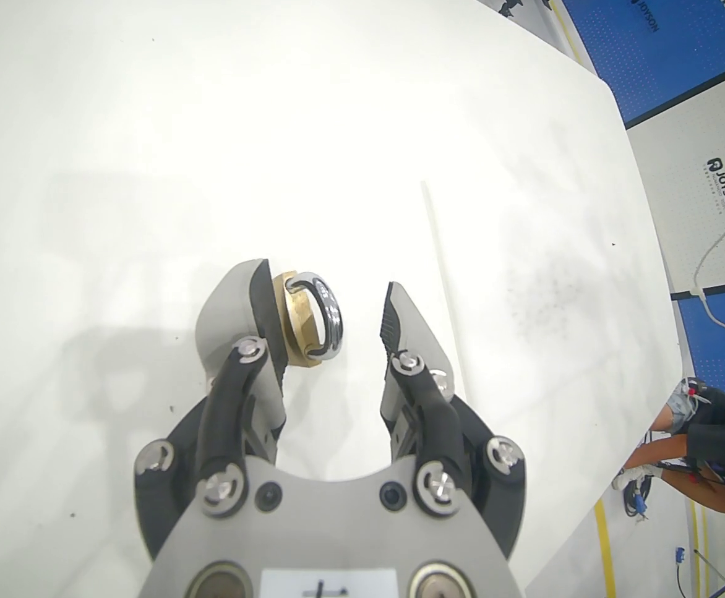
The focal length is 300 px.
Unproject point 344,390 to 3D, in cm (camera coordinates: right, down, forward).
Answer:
(-1.1, 5.3, 17.3)

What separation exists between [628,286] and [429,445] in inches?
20.75

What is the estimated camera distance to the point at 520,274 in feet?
0.916

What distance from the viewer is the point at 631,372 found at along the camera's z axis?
400 millimetres

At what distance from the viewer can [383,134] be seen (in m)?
0.216

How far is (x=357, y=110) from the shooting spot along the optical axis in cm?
20.7

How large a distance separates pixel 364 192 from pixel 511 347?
178 millimetres

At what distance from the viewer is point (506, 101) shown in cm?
32.3

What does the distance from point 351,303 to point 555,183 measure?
1.051 ft

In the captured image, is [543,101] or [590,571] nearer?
[543,101]

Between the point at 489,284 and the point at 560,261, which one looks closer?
the point at 489,284

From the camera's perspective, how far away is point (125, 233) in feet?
0.409

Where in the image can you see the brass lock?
(302, 329)

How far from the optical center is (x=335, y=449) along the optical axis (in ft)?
0.544

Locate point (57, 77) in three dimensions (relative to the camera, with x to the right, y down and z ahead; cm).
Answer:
(-14.4, -10.5, 11.4)

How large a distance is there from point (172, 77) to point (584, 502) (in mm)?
486

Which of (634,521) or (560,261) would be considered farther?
(634,521)

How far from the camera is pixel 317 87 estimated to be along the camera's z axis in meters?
0.191
